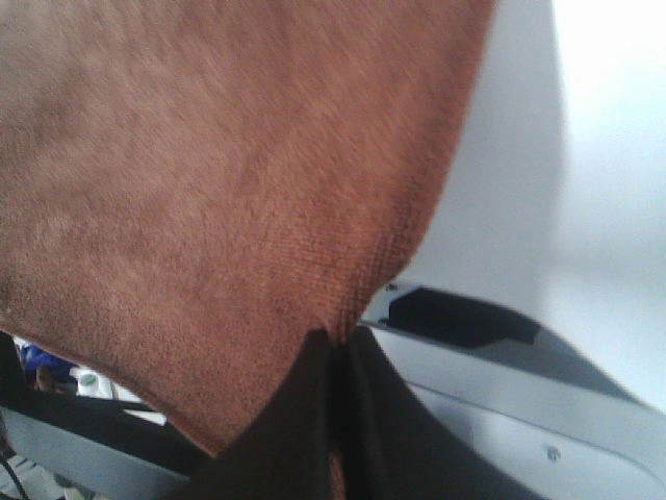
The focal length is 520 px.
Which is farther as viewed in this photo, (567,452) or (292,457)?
(567,452)

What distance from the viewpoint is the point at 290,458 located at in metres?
0.069

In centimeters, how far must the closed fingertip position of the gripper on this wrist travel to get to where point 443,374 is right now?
30.4

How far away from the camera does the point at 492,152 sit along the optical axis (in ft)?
0.498

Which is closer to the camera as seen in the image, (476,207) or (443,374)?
(476,207)

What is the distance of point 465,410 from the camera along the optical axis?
393 mm

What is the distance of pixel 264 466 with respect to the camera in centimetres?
6.8

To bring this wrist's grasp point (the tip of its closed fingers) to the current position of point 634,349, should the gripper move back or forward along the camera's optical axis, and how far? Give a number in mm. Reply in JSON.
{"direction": "forward", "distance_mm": 24}

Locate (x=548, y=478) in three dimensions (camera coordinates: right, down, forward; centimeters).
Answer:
(14.9, 17.0, 36.4)

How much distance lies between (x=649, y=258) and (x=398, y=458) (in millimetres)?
101

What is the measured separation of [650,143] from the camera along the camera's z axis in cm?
12.7

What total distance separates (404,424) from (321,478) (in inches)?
0.72

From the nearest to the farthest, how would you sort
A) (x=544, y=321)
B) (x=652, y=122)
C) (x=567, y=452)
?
(x=652, y=122)
(x=544, y=321)
(x=567, y=452)

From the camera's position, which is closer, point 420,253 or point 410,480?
point 410,480

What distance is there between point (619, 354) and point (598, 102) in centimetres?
7.0

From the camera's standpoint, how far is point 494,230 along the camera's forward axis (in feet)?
0.520

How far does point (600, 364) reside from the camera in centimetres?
15.1

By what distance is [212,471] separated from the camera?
67 mm

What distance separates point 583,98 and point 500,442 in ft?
1.034

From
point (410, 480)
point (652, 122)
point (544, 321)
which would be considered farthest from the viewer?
point (544, 321)

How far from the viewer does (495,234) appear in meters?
0.159

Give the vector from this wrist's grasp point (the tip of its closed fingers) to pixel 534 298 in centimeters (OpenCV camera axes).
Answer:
(6.0, -1.1, 3.7)

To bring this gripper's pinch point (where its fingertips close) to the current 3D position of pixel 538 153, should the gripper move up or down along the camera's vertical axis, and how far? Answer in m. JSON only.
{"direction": "up", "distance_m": 0.053}

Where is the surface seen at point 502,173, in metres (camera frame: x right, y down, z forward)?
(0.049, -0.017, 0.152)

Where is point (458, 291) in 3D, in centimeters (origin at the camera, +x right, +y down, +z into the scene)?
(4.2, 2.0, 17.3)
